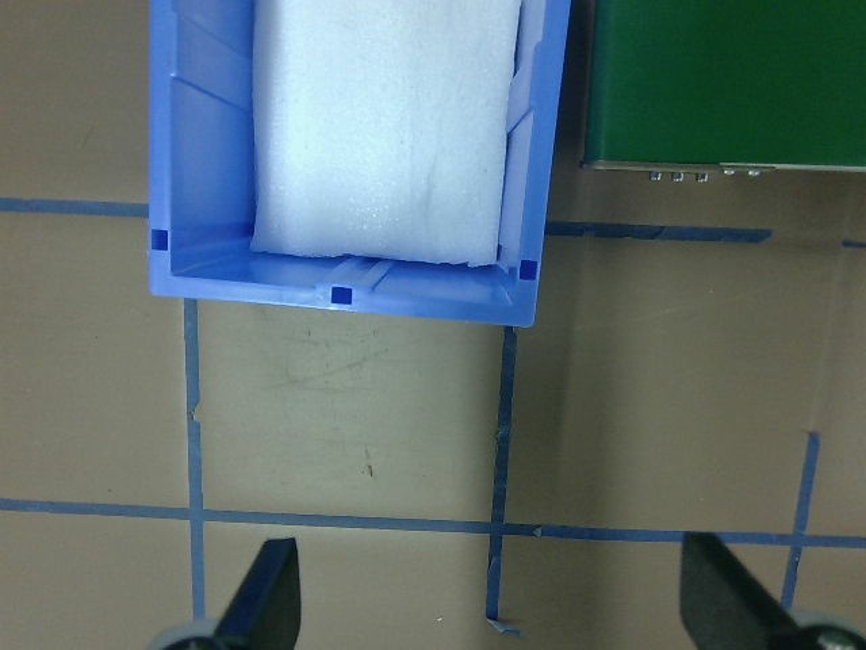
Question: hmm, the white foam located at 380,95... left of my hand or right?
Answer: The answer is left.

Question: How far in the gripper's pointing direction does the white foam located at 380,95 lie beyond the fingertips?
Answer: The white foam located at 380,95: 26.4 cm.

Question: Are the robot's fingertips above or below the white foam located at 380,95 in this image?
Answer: The robot's fingertips appear below the white foam located at 380,95 in the image.

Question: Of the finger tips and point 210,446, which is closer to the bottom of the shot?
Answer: The finger tips are closer to the bottom edge than point 210,446.

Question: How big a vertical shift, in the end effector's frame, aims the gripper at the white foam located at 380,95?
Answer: Jog 17.8 cm up.

